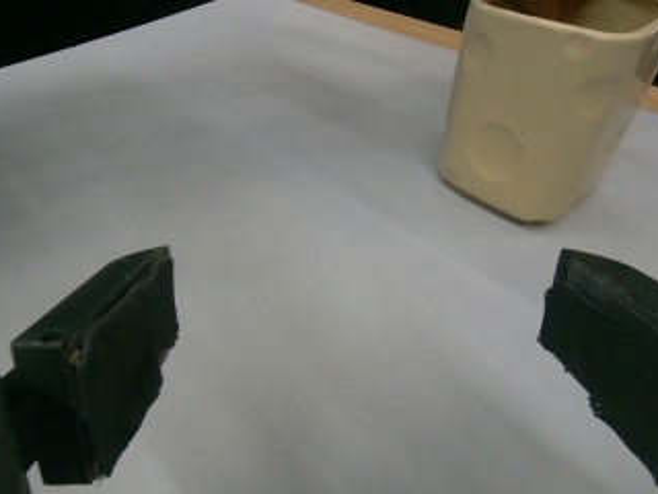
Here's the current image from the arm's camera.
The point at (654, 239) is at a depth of 26 cm.
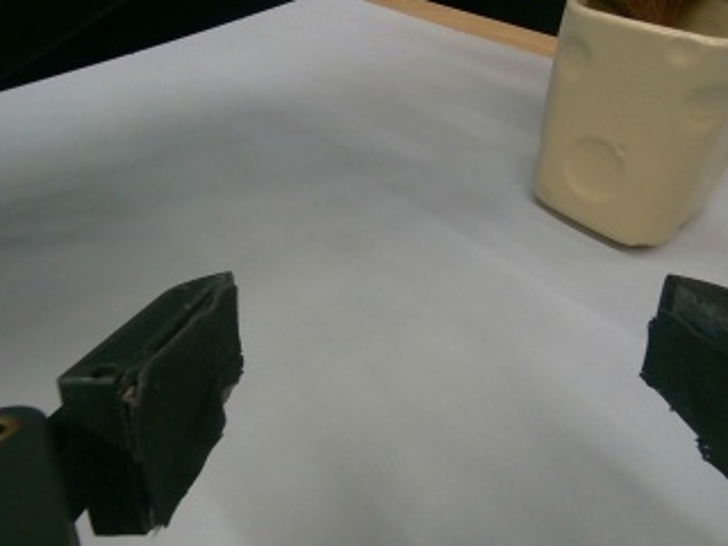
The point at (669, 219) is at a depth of 23 cm.
